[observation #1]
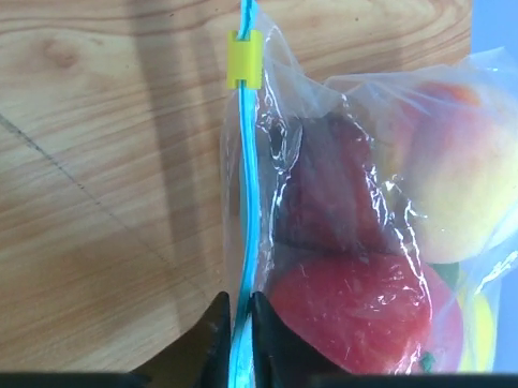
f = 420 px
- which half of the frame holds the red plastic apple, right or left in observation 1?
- right
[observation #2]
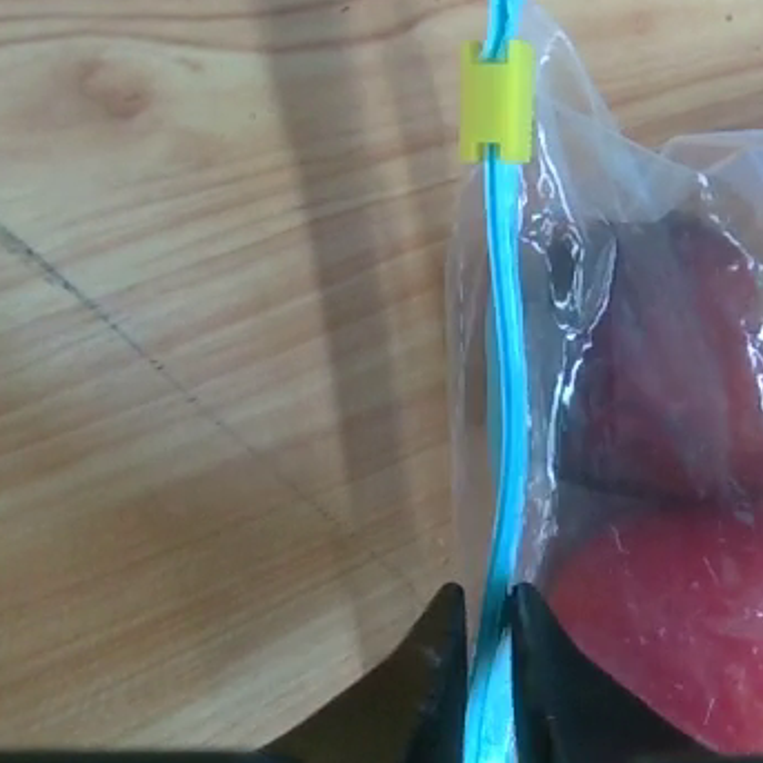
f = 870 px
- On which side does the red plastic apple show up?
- right
